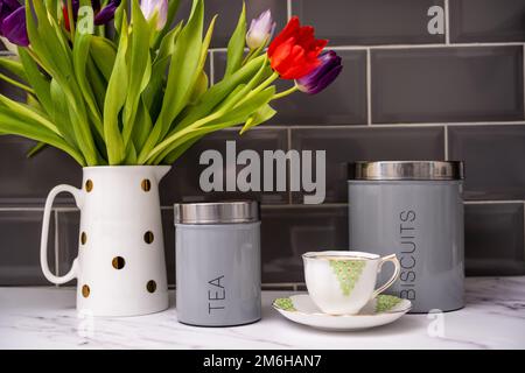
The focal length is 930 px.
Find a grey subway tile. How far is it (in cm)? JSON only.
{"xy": [365, 149], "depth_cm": 128.2}
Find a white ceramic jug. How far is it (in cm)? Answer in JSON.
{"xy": [116, 241], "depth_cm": 107.8}
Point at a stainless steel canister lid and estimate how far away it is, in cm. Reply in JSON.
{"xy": [407, 170], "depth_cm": 107.1}
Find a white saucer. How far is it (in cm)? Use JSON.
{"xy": [342, 322], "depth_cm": 99.1}
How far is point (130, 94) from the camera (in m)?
1.053
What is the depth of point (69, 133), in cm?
110.2
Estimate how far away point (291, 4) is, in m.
1.285
